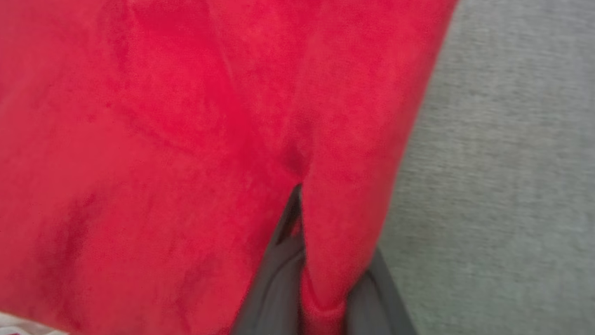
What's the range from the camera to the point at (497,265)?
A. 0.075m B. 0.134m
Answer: B. 0.134m
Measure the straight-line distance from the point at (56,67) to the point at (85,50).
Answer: 0.014m
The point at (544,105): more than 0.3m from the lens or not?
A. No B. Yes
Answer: A. No
